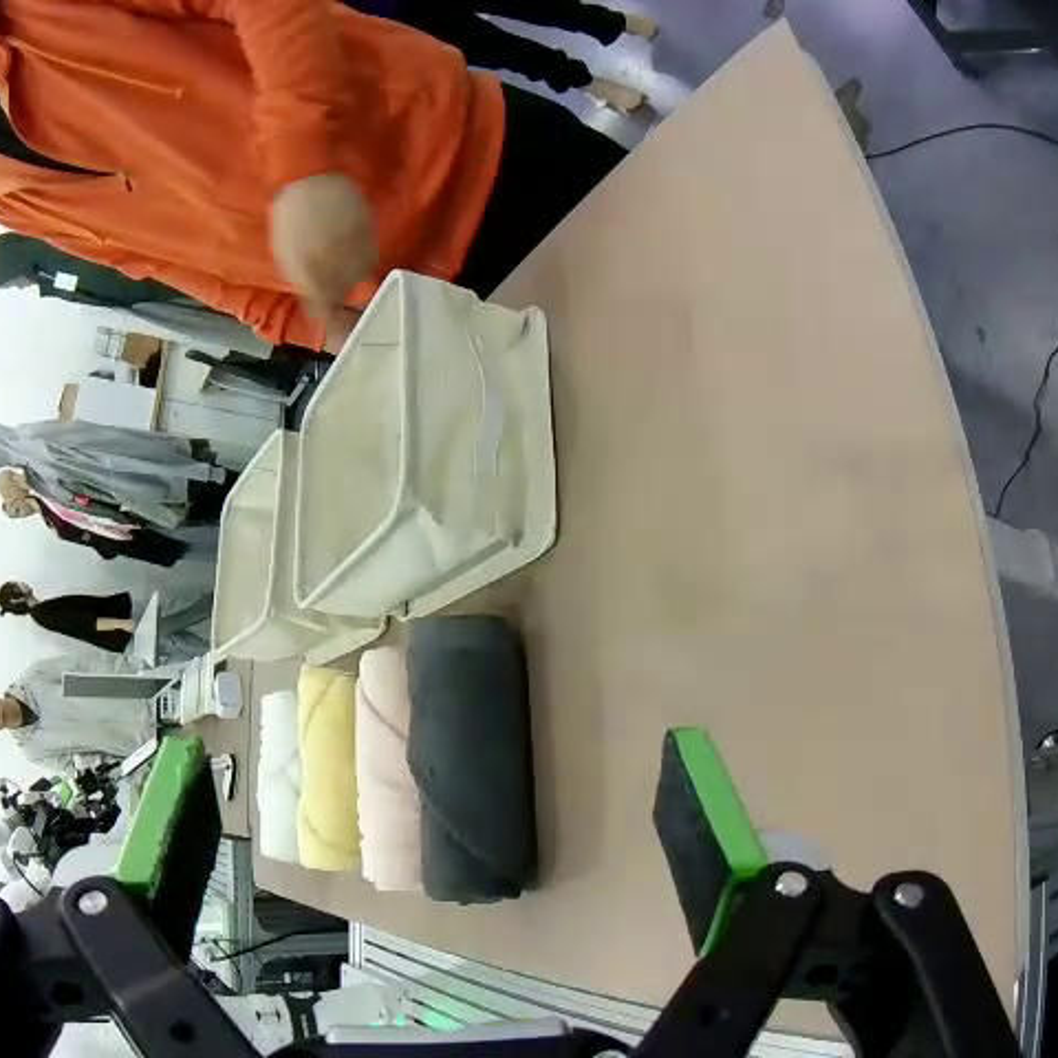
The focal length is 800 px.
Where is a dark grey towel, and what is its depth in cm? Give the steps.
Pixel: (472, 726)
Edge pixels: (462, 618), (478, 902)
Apparent span = √((478 − 462)² + (902 − 618)²) = 284 px
Physical span ≈ 20.4 cm
Distance from the camera = focal length × physical span ÷ apparent span = 800 × 20.4 ÷ 284 = 57.5 cm
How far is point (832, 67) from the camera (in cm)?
135.9
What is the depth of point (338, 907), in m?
0.868
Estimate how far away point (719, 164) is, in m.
0.473
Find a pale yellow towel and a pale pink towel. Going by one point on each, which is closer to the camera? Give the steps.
Pale yellow towel: at (325, 688), depth ≈ 82.9 cm
Pale pink towel: at (389, 799), depth ≈ 65.8 cm
Compare the depths: 65.8 < 82.9
Closer to the camera: pale pink towel
